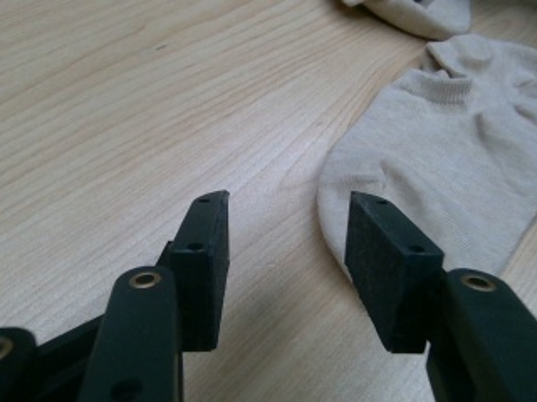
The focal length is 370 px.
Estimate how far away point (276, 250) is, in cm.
14.1
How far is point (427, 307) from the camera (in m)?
0.073
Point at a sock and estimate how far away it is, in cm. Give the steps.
Position in the image: (453, 148)
Endpoints: (368, 110), (532, 217)
Size in pixels = sqrt((532 - 368)**2 + (217 - 110)**2) = 196 px
Actual size ~ 8.4 cm
Distance from the camera = focal length * actual size / size in pixels = 370 * 8.4 / 196 = 15.9 cm
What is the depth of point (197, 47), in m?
0.198
